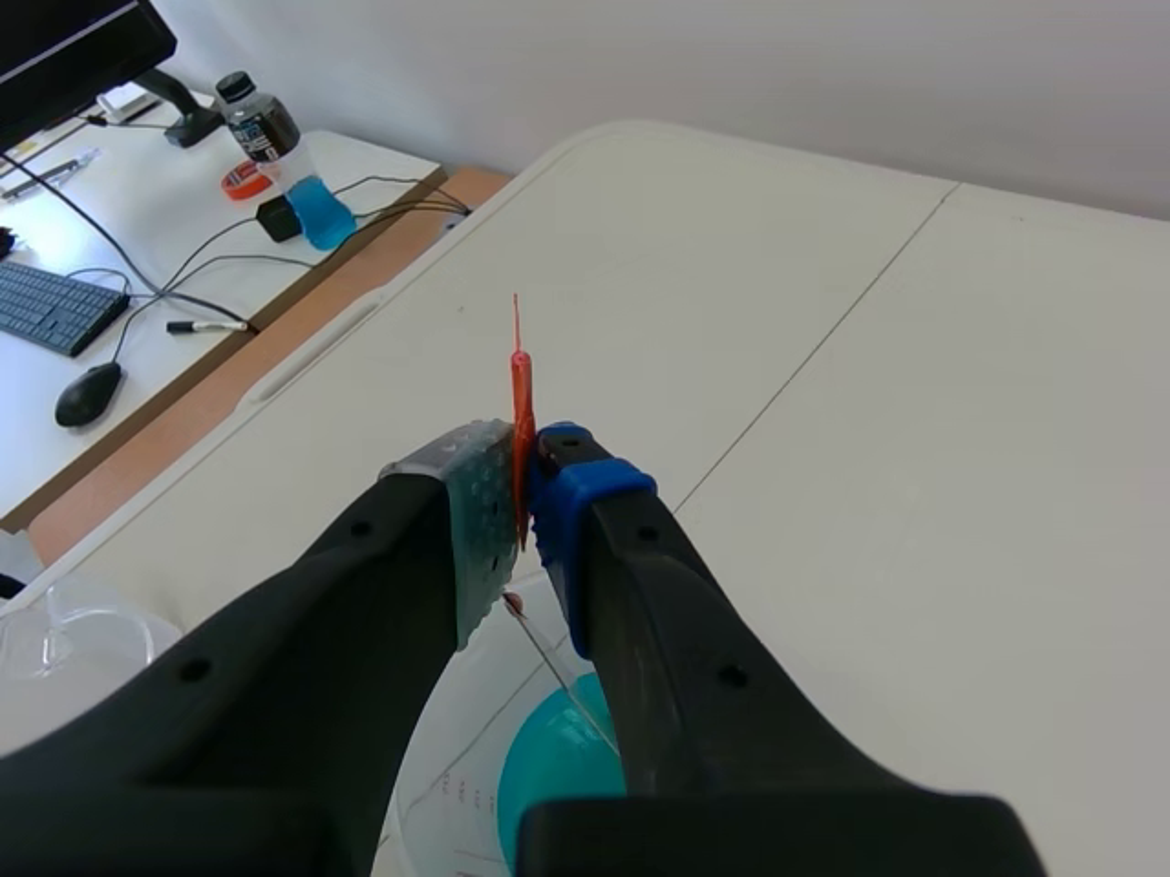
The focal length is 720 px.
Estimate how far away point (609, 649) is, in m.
0.093
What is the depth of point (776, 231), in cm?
38.7
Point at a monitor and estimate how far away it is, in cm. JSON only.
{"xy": [66, 50], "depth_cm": 105.4}
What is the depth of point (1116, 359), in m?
0.282
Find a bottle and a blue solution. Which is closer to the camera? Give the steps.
Bottle: pixel (262, 126), depth ≈ 81.8 cm
Blue solution: pixel (326, 220), depth ≈ 93.2 cm
Depths: 81.8 < 93.2
Closer: bottle
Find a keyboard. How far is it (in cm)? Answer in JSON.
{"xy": [55, 311], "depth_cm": 103.9}
